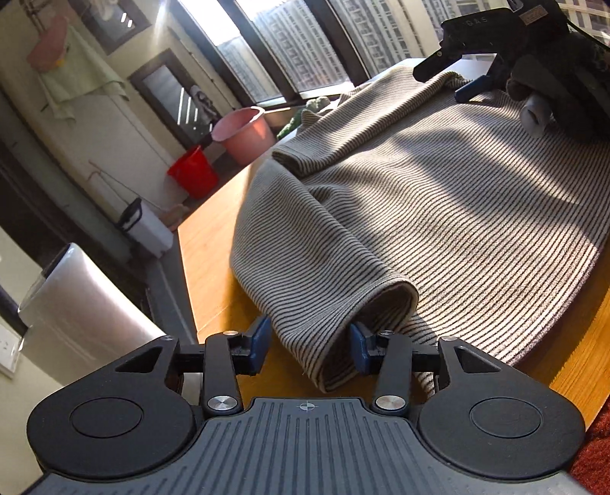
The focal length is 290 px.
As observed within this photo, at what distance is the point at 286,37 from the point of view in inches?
53.53

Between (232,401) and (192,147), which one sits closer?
(232,401)

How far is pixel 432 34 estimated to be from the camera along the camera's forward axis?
0.818 meters

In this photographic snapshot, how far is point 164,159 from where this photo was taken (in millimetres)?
2043

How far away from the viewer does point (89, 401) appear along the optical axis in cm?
4.9

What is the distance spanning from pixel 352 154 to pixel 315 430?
29.7cm

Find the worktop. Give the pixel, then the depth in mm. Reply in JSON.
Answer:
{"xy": [207, 266], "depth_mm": 314}

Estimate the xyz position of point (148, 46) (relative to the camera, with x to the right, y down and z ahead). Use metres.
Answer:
(-1.282, -1.681, 1.595)

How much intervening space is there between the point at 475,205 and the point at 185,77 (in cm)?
249.6

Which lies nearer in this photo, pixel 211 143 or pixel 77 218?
pixel 77 218

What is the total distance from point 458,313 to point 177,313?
1.332 m

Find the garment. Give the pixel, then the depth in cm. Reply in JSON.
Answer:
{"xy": [438, 213], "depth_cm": 18.9}

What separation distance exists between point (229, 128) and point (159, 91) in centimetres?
72.5

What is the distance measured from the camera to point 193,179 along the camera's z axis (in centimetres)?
195.3

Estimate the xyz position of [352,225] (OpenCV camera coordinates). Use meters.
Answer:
(0.036, -0.020, 0.221)

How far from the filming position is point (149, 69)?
1697 mm

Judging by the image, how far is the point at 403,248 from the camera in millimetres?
187

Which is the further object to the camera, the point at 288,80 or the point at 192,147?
the point at 192,147

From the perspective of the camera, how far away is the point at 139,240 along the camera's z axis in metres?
1.651
